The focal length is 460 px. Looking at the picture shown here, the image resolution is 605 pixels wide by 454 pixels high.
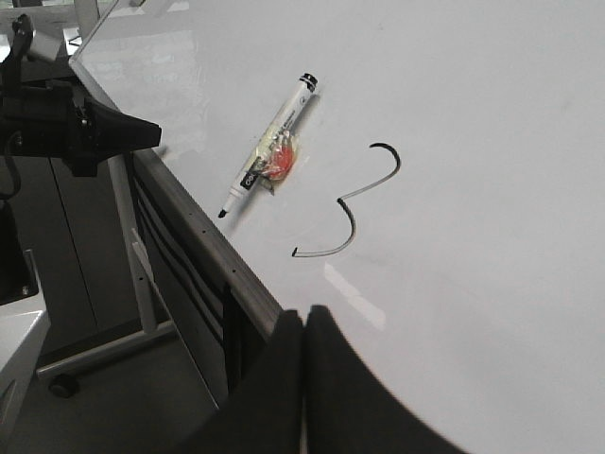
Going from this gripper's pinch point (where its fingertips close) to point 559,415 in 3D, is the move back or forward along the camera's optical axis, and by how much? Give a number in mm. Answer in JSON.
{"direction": "forward", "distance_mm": 89}

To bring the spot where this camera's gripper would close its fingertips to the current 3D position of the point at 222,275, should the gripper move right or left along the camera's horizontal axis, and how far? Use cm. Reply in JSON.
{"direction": "left", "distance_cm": 6.7}

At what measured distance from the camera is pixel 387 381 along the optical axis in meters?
0.26

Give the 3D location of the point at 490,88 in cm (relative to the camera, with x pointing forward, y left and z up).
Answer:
(29.2, -11.5, 8.1)

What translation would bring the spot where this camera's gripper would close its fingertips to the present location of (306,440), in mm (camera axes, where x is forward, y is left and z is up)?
(-22, 1, -14)

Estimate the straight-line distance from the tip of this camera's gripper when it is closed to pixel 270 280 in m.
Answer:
0.23

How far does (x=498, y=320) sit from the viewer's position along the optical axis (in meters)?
0.24

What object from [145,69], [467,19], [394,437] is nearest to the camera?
[394,437]

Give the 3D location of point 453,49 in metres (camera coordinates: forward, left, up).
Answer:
(0.323, -0.102, 0.116)

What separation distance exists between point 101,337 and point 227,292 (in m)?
1.10

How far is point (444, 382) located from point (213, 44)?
0.46 meters

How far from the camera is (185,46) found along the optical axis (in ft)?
1.95

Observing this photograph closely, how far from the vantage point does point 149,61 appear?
64.9 centimetres

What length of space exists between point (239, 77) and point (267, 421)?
0.46 meters

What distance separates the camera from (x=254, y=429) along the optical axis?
0.213ft

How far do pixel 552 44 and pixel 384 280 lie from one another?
0.567 ft

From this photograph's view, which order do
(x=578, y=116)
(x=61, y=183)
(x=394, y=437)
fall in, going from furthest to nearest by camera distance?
(x=61, y=183), (x=578, y=116), (x=394, y=437)

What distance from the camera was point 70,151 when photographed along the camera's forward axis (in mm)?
410

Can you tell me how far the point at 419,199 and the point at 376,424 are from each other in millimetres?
237

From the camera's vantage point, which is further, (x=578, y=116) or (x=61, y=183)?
(x=61, y=183)

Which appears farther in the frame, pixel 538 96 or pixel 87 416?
pixel 87 416

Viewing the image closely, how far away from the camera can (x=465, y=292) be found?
252 millimetres

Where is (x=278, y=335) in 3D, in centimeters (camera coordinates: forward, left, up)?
(9.6, 0.6, -2.4)

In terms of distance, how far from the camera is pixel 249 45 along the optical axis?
497 mm

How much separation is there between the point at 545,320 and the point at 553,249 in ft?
0.12

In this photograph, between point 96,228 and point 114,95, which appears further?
point 96,228

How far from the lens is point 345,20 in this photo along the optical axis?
410mm
